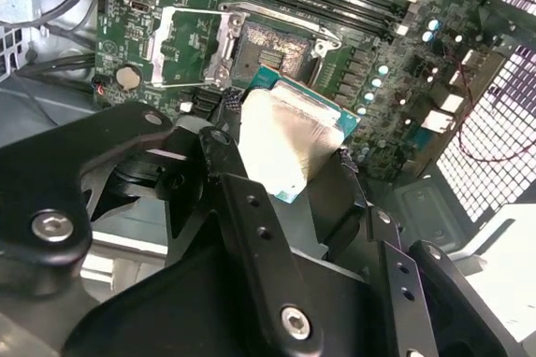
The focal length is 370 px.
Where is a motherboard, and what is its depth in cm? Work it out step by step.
Location: (369, 22)
Edges: (98, 36), (481, 64)
Span in pixels = √((481 - 98)² + (64 - 36)²) = 384 px
Actual span ≈ 31.1 cm
Distance from the camera = focal length × actual span / span in pixels = 370 × 31.1 / 384 = 30.0 cm
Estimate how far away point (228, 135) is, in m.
0.118
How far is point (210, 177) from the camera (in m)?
0.093
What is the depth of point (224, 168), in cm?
9.7
